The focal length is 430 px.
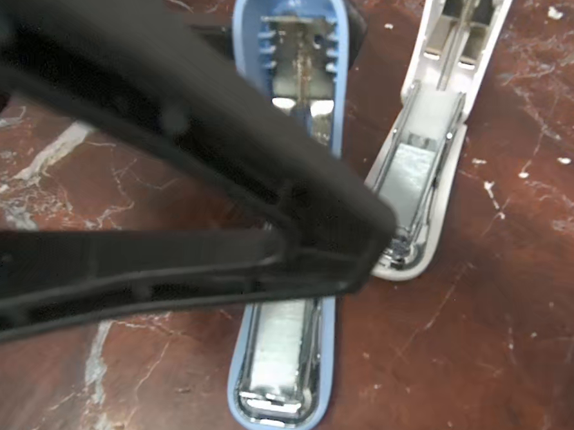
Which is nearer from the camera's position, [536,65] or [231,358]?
[231,358]

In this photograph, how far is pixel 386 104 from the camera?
16.0cm

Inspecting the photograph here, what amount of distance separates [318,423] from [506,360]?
2.13 inches

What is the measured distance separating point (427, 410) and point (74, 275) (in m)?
0.09

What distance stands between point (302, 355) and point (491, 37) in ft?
0.35

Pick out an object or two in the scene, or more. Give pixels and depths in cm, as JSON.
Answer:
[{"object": "blue stapler", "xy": [285, 343], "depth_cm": 11.3}]

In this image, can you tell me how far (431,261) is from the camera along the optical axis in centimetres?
13.0

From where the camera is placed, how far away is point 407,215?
123mm

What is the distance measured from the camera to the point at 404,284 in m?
0.13

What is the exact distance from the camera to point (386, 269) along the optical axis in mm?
126

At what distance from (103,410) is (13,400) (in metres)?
0.03

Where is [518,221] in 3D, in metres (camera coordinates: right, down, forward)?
(0.073, 0.002, 0.130)

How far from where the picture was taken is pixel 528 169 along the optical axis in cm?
13.7

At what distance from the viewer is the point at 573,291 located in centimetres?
11.7

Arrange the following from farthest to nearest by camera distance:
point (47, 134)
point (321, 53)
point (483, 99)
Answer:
point (47, 134)
point (483, 99)
point (321, 53)

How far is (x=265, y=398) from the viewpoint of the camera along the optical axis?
111 mm

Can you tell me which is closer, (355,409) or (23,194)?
(355,409)

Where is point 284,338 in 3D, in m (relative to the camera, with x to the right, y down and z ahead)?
(0.000, 0.031, 0.114)
